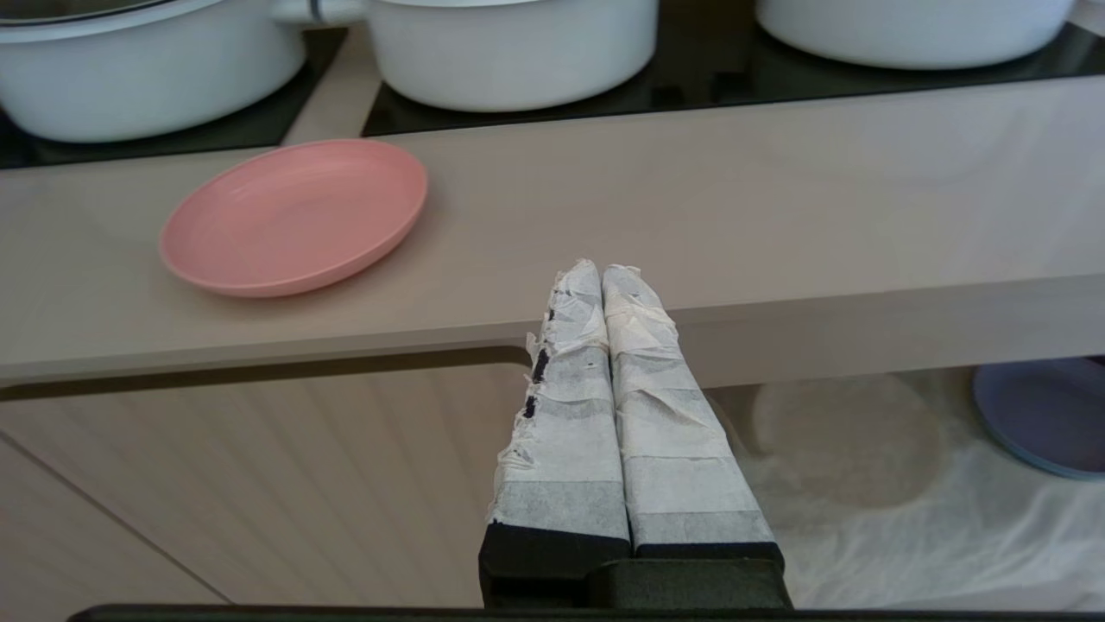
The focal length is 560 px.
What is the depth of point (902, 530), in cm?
66.5
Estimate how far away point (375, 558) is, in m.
0.589
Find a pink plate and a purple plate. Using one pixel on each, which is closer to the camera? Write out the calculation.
Pink plate: at (294, 215), depth: about 45.8 cm
Purple plate: at (1041, 415), depth: about 72.6 cm
Depths: 45.8 < 72.6
Answer: pink plate
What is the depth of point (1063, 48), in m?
0.583
